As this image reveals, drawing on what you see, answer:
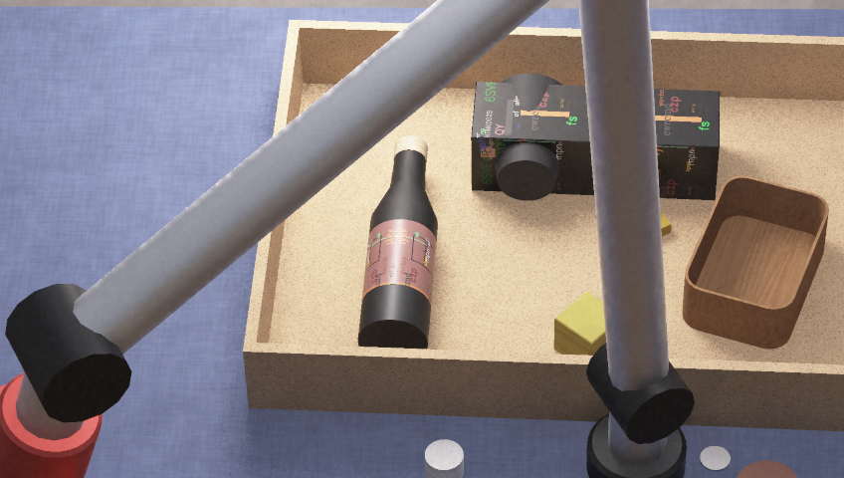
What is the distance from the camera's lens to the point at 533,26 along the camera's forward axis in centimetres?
278.3

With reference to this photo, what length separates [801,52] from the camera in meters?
2.66

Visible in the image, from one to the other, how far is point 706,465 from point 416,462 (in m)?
0.24

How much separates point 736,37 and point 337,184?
0.39 metres

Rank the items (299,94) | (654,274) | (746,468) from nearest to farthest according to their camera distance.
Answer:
(654,274)
(746,468)
(299,94)

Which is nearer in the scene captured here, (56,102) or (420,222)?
(420,222)

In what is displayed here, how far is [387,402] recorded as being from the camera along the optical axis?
245.7 cm

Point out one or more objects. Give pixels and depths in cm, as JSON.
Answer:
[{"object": "cylinder", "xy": [444, 459], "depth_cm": 240.5}, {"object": "bottle", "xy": [400, 257], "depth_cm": 250.3}]

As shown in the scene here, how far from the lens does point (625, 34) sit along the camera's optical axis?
1998 mm

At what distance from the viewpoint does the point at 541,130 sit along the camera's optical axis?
8.490ft

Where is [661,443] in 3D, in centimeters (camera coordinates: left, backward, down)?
(-19.5, -237.5, 16.7)

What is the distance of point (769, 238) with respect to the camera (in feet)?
8.48

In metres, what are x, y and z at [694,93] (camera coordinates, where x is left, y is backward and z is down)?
(-0.245, -2.616, -0.131)

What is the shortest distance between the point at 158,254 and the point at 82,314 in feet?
0.21

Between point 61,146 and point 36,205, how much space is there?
7.6 cm

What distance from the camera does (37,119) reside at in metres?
2.71

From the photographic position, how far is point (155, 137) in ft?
8.84

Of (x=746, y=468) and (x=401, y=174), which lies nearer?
(x=746, y=468)
